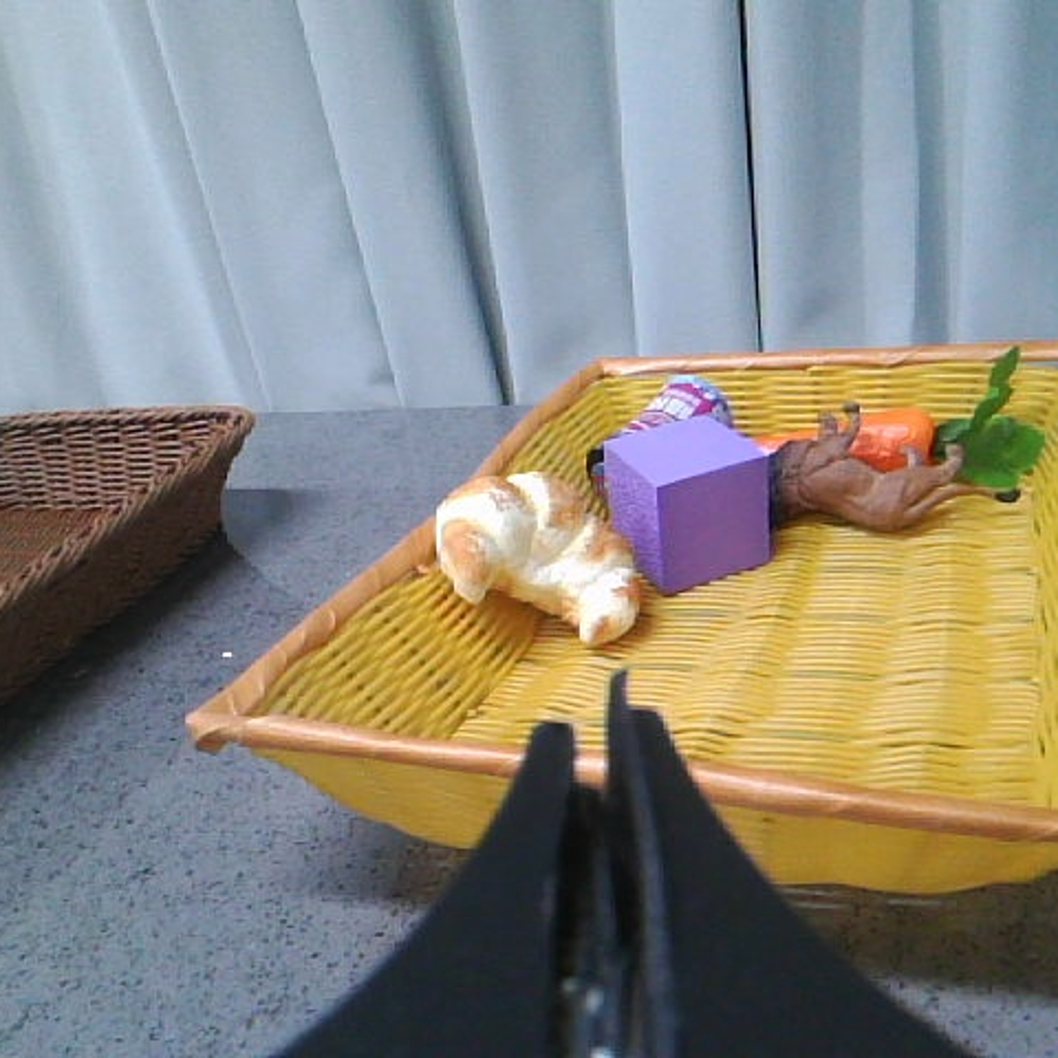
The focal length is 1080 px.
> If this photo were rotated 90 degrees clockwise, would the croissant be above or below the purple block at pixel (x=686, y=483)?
above
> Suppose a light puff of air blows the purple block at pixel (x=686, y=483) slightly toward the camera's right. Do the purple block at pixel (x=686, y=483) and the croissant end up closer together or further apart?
further apart
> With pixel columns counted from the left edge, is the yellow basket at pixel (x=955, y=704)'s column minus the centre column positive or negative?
positive
